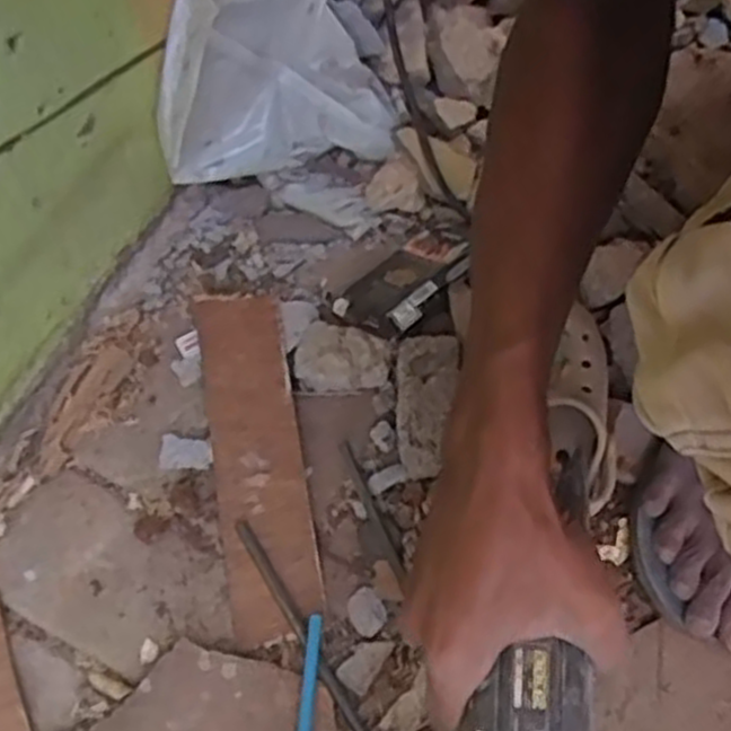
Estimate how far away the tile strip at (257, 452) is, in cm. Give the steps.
Edges: (236, 296), (282, 639)
Actual size ≈ 23.9 cm
Size in the image = sqrt((282 - 236)^2 + (639 - 296)^2) = 346 px
Focal length ≈ 880 px
Distance = focal length * actual size / size in the image = 880 * 23.9 / 346 = 60.8 cm
